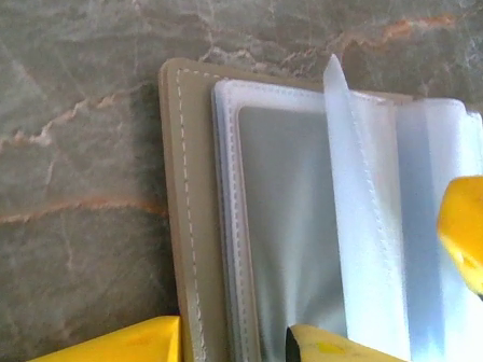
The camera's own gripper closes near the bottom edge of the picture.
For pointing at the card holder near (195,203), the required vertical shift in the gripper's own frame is up.
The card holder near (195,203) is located 3 centimetres from the end effector's fingertips.
